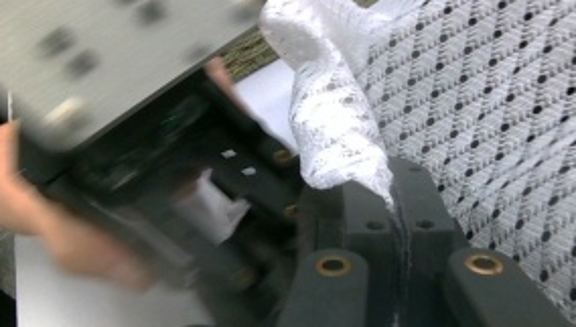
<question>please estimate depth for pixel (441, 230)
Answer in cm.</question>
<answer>7.8 cm</answer>
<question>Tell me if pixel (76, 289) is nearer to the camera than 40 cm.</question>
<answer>Yes</answer>
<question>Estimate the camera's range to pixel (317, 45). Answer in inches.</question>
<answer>5.5 in</answer>
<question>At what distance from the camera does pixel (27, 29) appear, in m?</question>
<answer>0.104 m</answer>
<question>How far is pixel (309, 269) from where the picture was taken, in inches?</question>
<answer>2.7 in</answer>
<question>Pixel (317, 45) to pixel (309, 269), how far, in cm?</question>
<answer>8.7 cm</answer>
